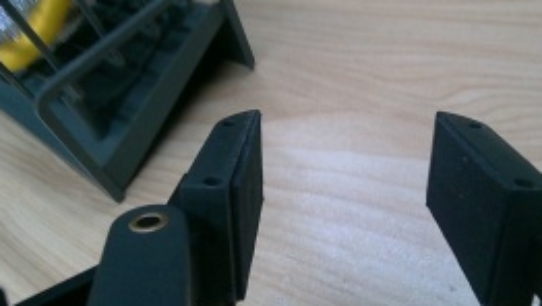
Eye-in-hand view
Prompt: What's the range from the camera to the rack at <121, 92>?
[a] 19.9 cm
[b] 45.4 cm
[c] 13.1 cm
[d] 30.0 cm
Response: [a] 19.9 cm

Prompt: What's the range from the camera to the point at <321, 240>?
[a] 16.1 cm
[b] 44.5 cm
[c] 73.9 cm
[d] 26.7 cm
Response: [a] 16.1 cm

Prompt: What's the range from the camera to the point at <445, 71>?
[a] 41.9 cm
[b] 19.3 cm
Response: [b] 19.3 cm

Prompt: What's the range from the camera to the point at <398, 77>?
[a] 19.9 cm
[b] 29.2 cm
[c] 9.2 cm
[d] 13.5 cm
Response: [a] 19.9 cm

Prompt: What's the range from the camera to the point at <197, 218>?
[a] 35.3 cm
[b] 75.6 cm
[c] 16.4 cm
[d] 7.7 cm
Response: [d] 7.7 cm

Prompt: What's the range from the camera to the point at <125, 127>?
[a] 8.8 cm
[b] 19.2 cm
[c] 41.8 cm
Response: [b] 19.2 cm

Prompt: Which one is farther, camera-wise: the point at <118, 77> or the point at <284, 226>?
[a] the point at <284, 226>
[b] the point at <118, 77>
Response: [b] the point at <118, 77>

Prompt: Please compute the straight-line distance between the point at <398, 77> and the rack at <121, 92>.
[a] 12.2 cm
[b] 23.7 cm
Response: [a] 12.2 cm

